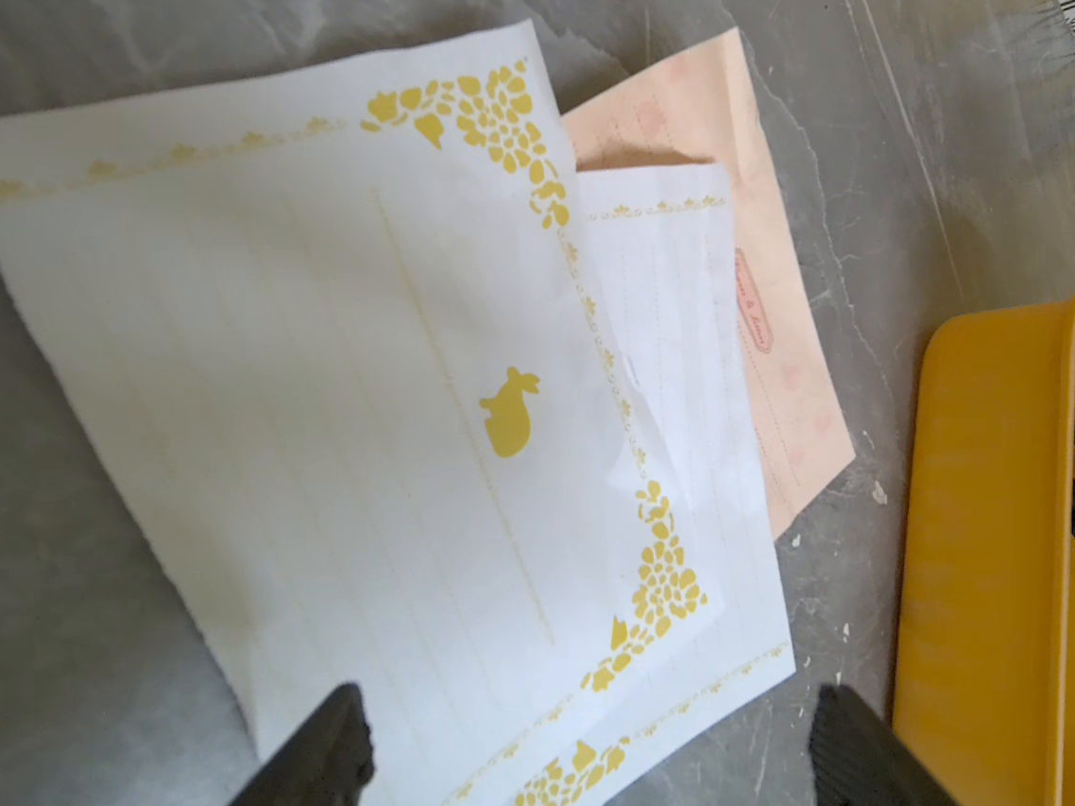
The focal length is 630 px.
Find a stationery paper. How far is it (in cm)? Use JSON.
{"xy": [298, 267], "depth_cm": 11.6}
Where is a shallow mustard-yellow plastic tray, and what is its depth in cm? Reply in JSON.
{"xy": [1015, 613], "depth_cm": 23.9}
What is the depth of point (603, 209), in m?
0.15
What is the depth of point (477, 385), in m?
0.14
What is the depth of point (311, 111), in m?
0.12
